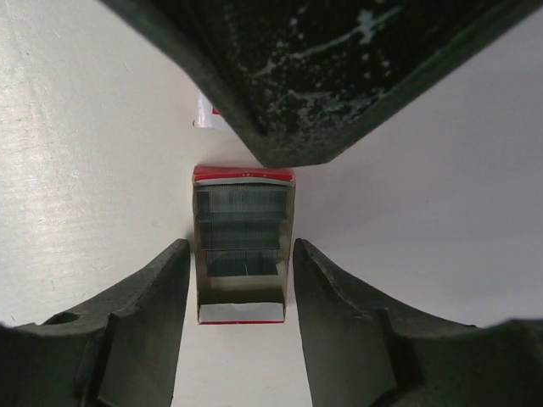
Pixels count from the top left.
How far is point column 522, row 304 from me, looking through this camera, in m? 0.187 m.
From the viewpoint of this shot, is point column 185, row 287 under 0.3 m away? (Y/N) Y.
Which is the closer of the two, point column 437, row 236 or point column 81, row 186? Point column 81, row 186.
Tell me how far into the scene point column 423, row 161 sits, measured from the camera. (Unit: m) 0.149 m.
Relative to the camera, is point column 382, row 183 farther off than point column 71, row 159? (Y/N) Y.
